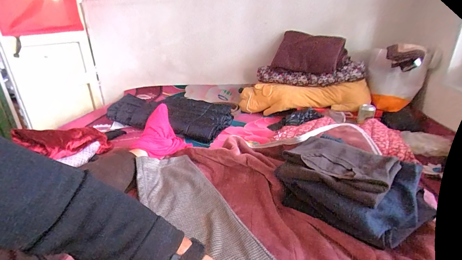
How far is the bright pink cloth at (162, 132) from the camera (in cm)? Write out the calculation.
Endpoints: (130, 151), (171, 125)
Physical size ~ 18.1 cm
Size in the image = sqrt((171 - 130)**2 + (151 - 125)**2) = 49 px
Focal length ~ 240 px
Distance = focal length * physical size / size in the image = 240 * 18.1 / 49 = 88.7 cm
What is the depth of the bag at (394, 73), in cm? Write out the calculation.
Endpoints: (397, 43), (397, 111)
Physical size ~ 32.3 cm
Size in the image = 111 - 43 = 68 px
Distance = focal length * physical size / size in the image = 240 * 32.3 / 68 = 114.0 cm
